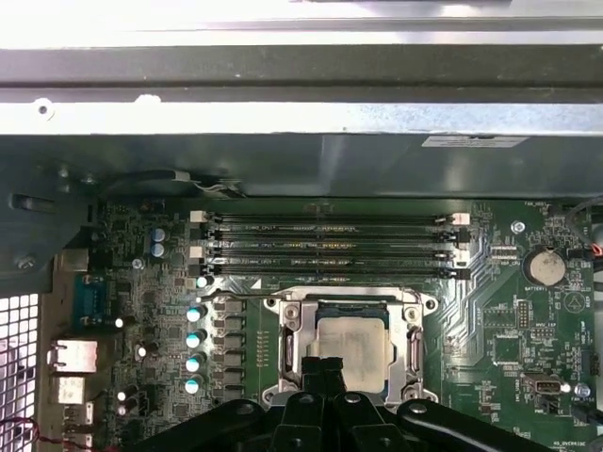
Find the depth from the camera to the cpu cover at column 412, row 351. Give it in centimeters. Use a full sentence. From the viewpoint of this photo, the cpu cover at column 412, row 351 is 21.3 centimeters away.
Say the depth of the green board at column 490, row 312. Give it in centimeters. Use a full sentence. Along the camera's viewing axis, the green board at column 490, row 312 is 21.9 centimeters out.
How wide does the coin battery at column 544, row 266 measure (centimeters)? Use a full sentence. Measured across, the coin battery at column 544, row 266 comes to 2.3 centimeters.
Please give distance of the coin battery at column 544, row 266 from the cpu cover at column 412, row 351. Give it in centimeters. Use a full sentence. The coin battery at column 544, row 266 and the cpu cover at column 412, row 351 sit about 9.0 centimeters from each other.
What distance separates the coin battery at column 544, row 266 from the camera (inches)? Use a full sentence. The coin battery at column 544, row 266 is at a depth of 8.4 inches.
